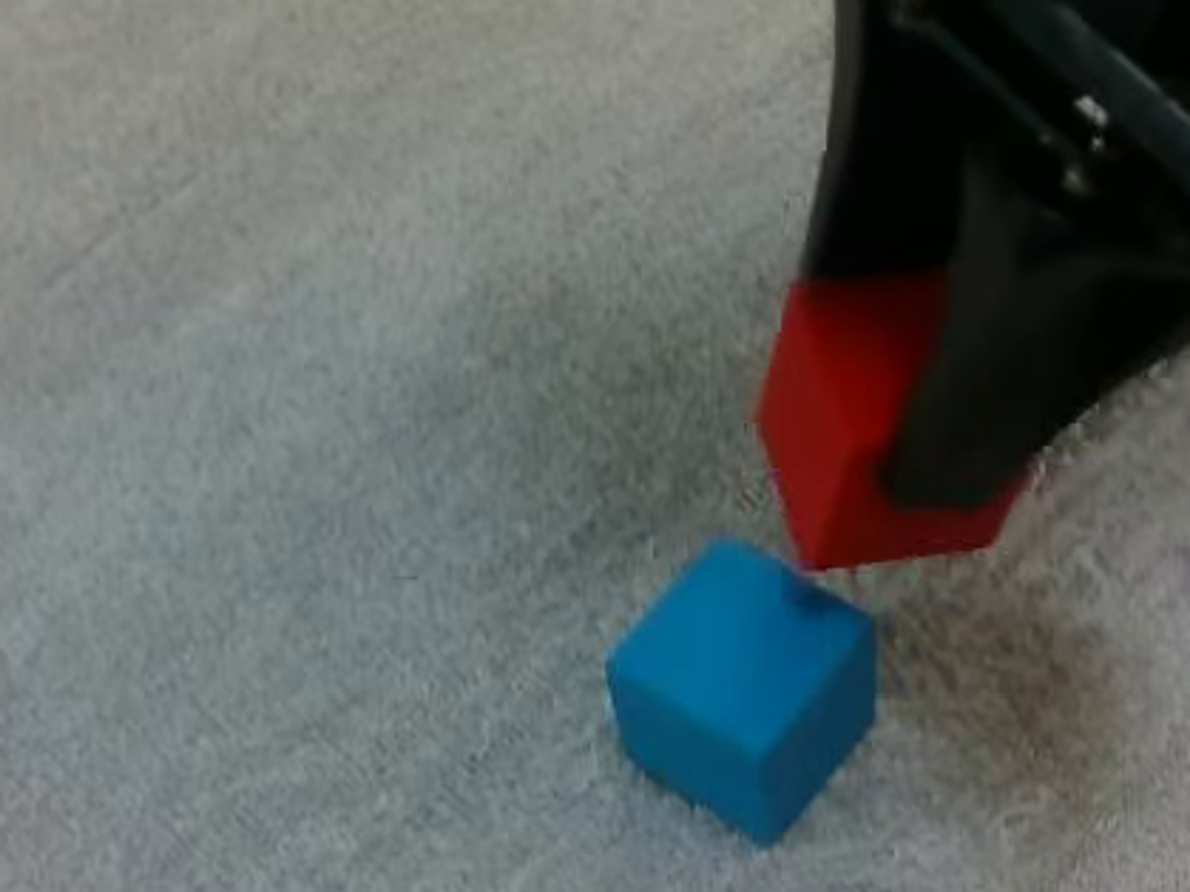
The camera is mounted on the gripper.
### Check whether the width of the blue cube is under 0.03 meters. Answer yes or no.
no

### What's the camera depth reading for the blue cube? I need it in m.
0.350 meters

